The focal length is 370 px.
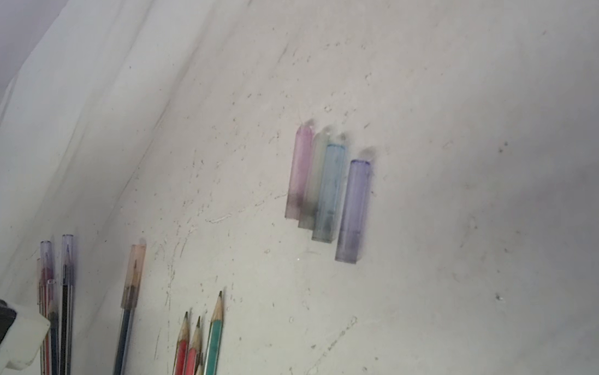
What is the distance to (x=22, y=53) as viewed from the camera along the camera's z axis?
56.9 cm

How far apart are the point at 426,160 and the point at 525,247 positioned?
0.169 ft

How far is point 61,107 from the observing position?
428 millimetres

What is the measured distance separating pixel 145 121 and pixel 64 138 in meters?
0.164

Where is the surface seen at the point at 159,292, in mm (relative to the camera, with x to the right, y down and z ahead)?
(-105, 73, 265)

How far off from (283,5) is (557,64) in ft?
0.507

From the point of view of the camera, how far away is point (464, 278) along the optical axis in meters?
0.149

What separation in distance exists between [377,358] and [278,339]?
58mm

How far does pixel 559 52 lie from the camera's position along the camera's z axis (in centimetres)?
14.8

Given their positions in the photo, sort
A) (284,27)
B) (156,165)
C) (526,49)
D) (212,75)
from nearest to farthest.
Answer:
(526,49) → (284,27) → (212,75) → (156,165)

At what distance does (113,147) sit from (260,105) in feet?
0.587

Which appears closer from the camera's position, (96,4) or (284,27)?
(284,27)

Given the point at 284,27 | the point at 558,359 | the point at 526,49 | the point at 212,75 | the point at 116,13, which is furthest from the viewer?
the point at 116,13

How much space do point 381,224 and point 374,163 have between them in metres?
0.029

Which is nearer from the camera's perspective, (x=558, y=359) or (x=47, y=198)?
(x=558, y=359)

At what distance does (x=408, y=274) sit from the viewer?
0.162m

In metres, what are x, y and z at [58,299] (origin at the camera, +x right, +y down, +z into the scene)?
(-0.247, 0.107, 0.357)

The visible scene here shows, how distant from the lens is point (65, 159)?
40.1 cm

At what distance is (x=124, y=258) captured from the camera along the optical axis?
0.299 metres

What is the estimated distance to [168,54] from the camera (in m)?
0.308

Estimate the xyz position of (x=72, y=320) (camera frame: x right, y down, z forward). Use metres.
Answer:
(-0.219, 0.120, 0.335)

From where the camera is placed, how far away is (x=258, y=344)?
203mm

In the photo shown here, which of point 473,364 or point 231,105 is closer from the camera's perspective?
point 473,364
